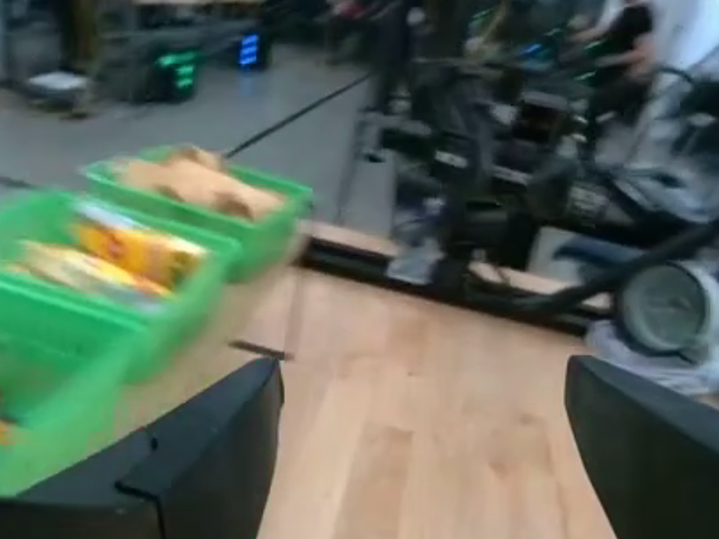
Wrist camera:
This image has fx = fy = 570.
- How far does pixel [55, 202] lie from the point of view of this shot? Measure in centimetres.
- Approximately 39.2 centimetres
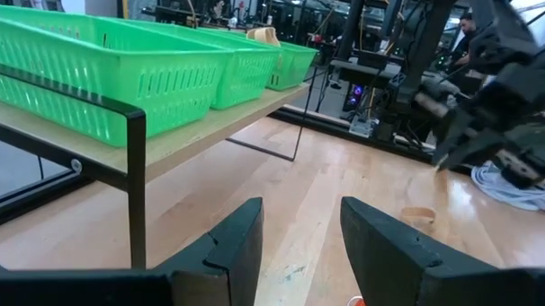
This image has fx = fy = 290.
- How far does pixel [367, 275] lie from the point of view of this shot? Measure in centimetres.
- Approximately 8.1 centimetres
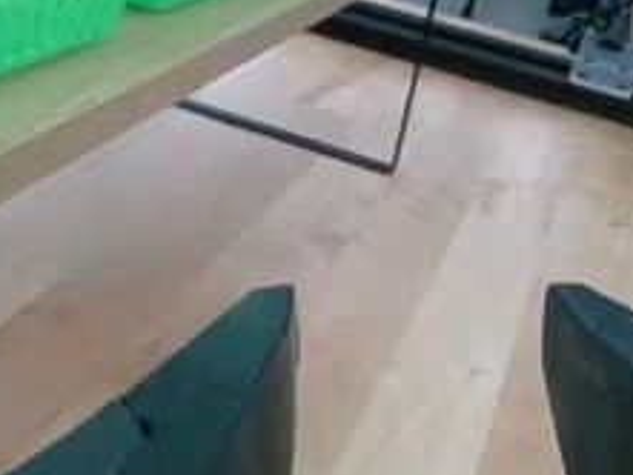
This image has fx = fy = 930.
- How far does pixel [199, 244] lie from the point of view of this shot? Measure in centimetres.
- Approximately 43.5 centimetres
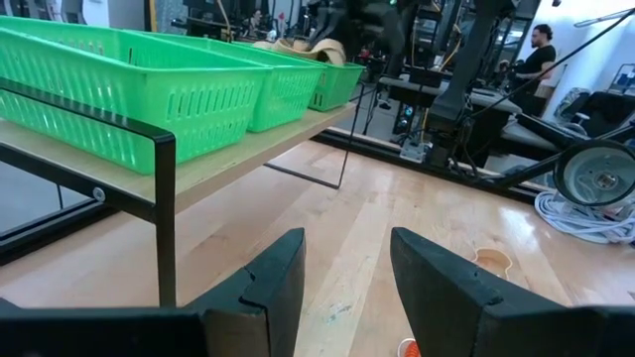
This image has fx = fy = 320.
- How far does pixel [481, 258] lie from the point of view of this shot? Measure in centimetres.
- Approximately 42.5 centimetres
